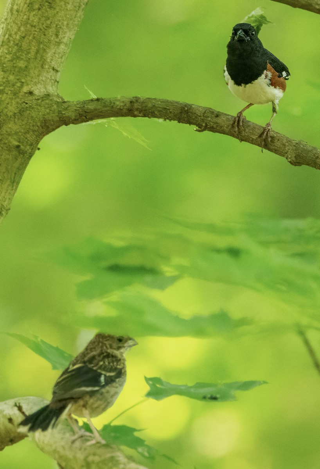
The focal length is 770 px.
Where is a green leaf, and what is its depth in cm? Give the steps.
Location: (158, 319)
Edges: (73, 317), (251, 324)
Size in the image = √((251 - 73)² + (324 - 317)²) = 178 px
Physical size ≈ 15.4 cm
Distance from the camera = focal length · physical size / size in the image = 770 · 15.4 / 178 = 66.6 cm
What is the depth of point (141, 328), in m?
0.654
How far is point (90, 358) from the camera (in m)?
0.922
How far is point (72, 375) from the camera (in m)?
0.860
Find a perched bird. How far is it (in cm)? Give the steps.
Location: (253, 72)
Edges: (240, 23), (269, 139)
Size in the image = √((269 - 240)² + (139 - 23)²) = 120 px
Physical size ≈ 14.2 cm
Distance from the camera = focal length · physical size / size in the image = 770 · 14.2 / 120 = 91.1 cm
